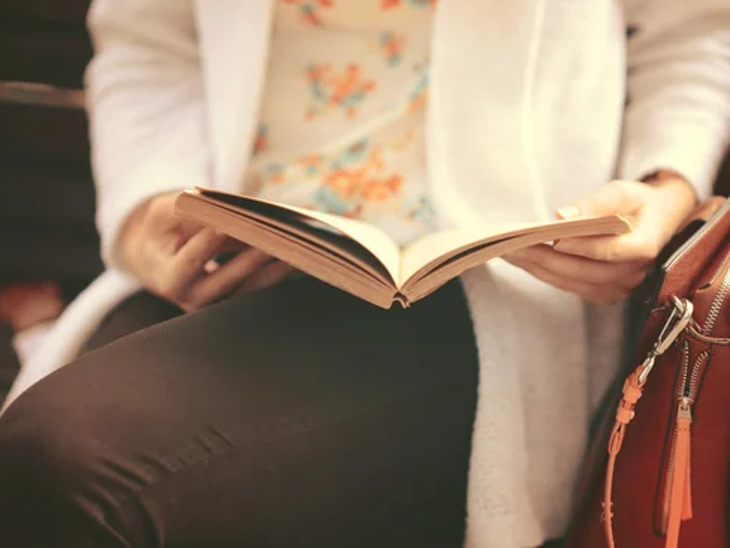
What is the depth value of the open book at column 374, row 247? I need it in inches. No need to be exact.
about 22in
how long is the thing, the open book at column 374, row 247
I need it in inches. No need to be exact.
about 9in
